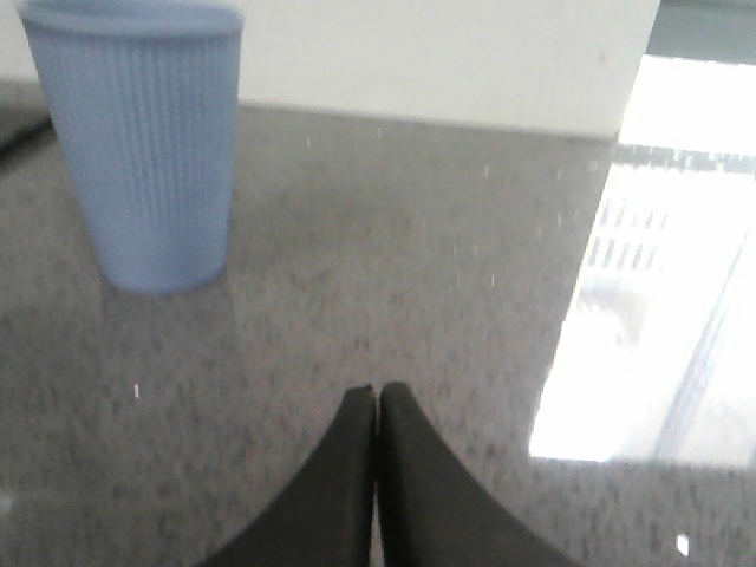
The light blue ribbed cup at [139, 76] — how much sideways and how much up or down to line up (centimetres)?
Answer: The sideways and vertical offset from the gripper's axis to the light blue ribbed cup at [139, 76] is 8.5 cm left and 6.3 cm up.
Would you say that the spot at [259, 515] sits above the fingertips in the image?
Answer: No.
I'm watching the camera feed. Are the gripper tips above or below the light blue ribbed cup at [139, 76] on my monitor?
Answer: In the 2D image, the gripper tips are below the light blue ribbed cup at [139, 76].
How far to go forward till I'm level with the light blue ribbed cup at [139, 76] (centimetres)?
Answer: Projected onto the approach axis, the distance from the fingertips to the light blue ribbed cup at [139, 76] comes to 12.0 cm.
